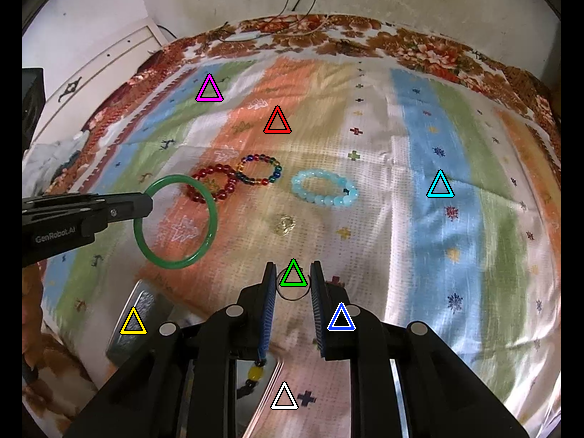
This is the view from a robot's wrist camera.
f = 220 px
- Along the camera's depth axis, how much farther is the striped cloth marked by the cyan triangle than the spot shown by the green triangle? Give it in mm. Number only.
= 34
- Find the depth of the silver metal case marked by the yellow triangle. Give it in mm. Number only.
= 146
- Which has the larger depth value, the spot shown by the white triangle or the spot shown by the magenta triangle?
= spot shown by the magenta triangle
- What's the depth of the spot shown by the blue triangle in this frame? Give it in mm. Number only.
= 74
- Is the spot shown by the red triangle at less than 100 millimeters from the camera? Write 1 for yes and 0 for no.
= 0
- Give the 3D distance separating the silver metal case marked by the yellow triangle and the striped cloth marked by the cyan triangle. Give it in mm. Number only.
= 394
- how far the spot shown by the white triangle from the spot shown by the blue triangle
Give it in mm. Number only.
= 147
